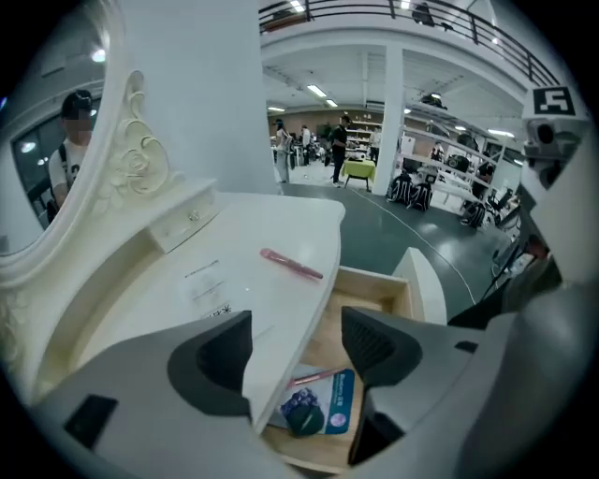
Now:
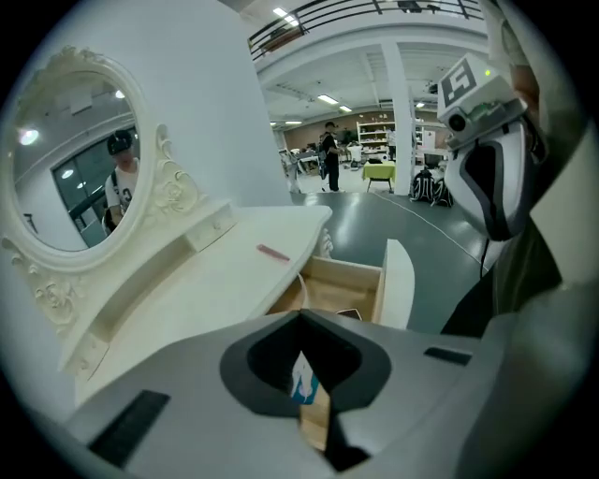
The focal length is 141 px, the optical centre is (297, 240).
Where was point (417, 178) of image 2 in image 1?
[397, 180]
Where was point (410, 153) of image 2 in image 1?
[393, 156]
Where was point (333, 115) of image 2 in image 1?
[318, 108]
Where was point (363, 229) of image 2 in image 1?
[342, 225]
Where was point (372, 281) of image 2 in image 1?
[392, 292]
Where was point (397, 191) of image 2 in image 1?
[375, 190]
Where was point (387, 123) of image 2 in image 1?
[370, 123]
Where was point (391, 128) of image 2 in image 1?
[373, 129]
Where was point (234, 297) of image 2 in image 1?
hidden
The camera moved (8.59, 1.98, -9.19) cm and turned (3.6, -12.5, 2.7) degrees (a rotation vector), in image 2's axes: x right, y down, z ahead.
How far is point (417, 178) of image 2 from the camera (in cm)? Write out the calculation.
Match in image 1: (397, 180)
Lens distortion: too large to triangulate
Estimated depth ~ 159.5 cm
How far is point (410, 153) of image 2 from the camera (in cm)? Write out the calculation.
Match in image 1: (393, 156)
Lens distortion: too large to triangulate
Estimated depth ~ 156.2 cm
